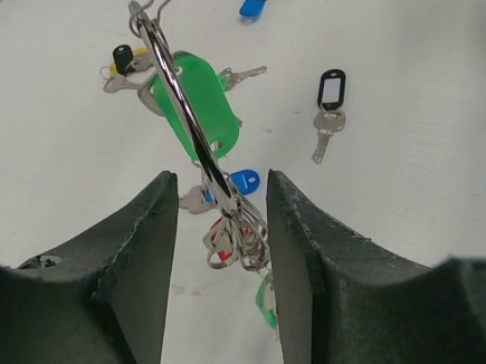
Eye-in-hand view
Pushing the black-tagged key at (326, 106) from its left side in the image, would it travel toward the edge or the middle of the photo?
the edge

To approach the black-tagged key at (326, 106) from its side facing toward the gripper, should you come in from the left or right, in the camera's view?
left

